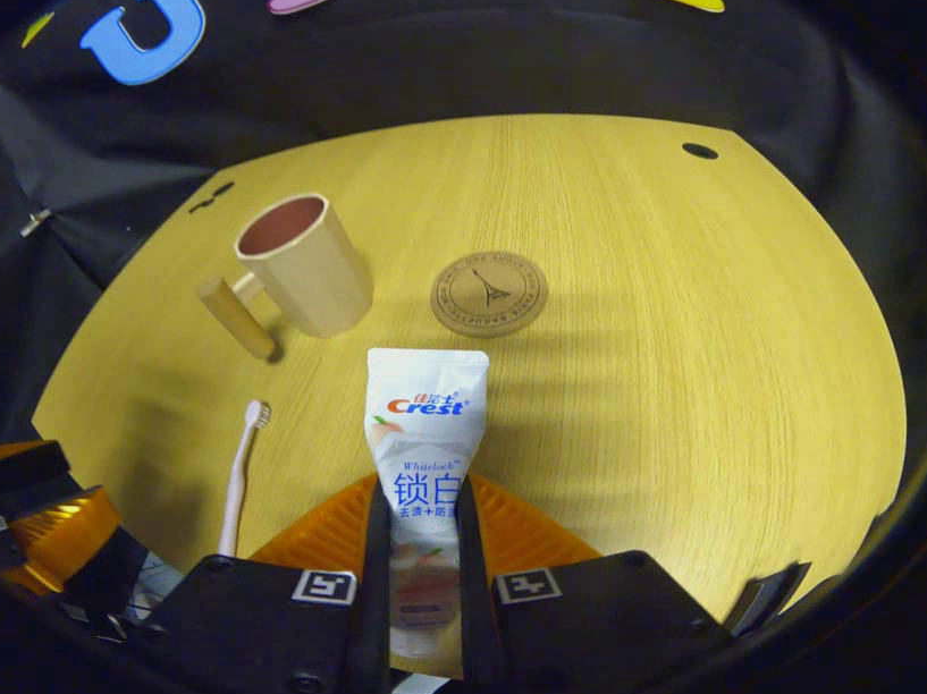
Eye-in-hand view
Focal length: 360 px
Depth estimate for the white toothbrush at column 259, row 412, please.

23.1 cm.

teleop here, will the round tan coaster at column 490, row 287 fit between the pads at 5 cm open? Yes or no?

No.

What's the depth to the beige cup at column 294, row 245?

20.5 cm.

